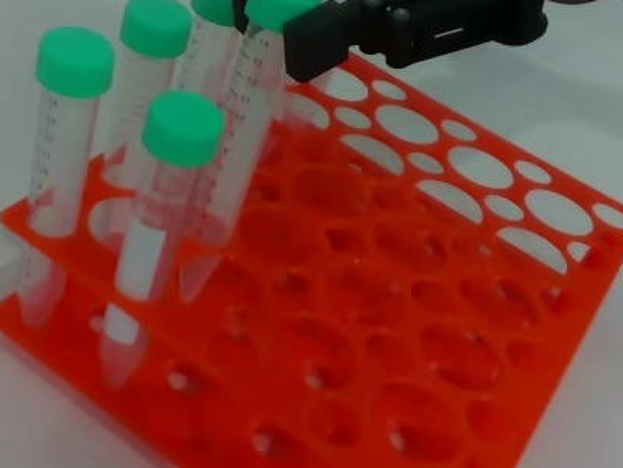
Q: Work out which of the point at [460, 251] and the point at [165, 148] is closer to the camera. Answer in JSON.
A: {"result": "point at [165, 148]"}
Q: which one is more distant the point at [0, 286] or the point at [343, 66]
Answer in JSON.
A: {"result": "point at [343, 66]"}
Q: Check which of the point at [130, 194] and the point at [586, 41] is farther from the camera. Answer in JSON.
A: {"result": "point at [586, 41]"}
